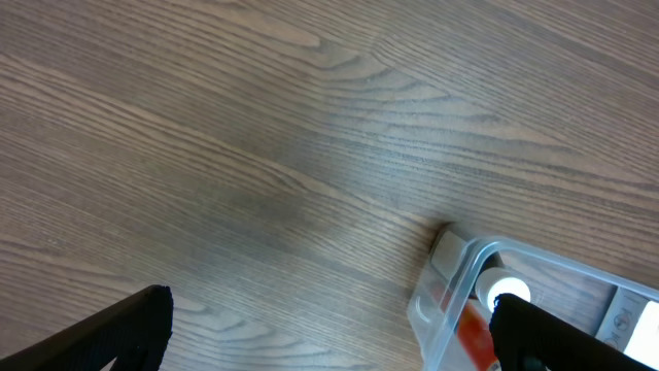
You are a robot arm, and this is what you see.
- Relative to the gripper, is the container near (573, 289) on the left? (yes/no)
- no
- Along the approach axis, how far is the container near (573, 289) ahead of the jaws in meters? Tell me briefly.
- Still 0.194 m.
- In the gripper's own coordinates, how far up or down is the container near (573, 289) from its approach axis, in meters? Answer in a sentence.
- The gripper should go 0.176 m down.
